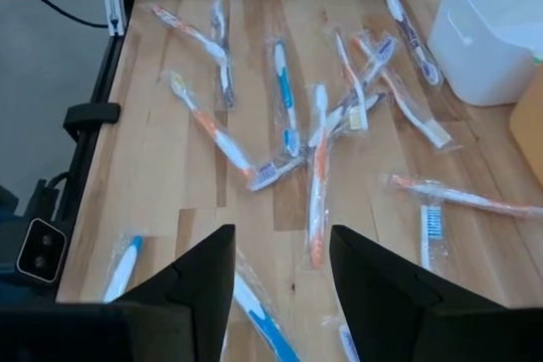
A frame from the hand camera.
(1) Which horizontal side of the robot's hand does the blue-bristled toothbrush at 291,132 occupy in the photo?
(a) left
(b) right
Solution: b
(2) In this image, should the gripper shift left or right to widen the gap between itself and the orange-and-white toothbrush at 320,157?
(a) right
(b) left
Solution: b
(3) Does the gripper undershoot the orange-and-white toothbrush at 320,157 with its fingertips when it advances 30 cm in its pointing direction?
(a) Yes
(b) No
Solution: b
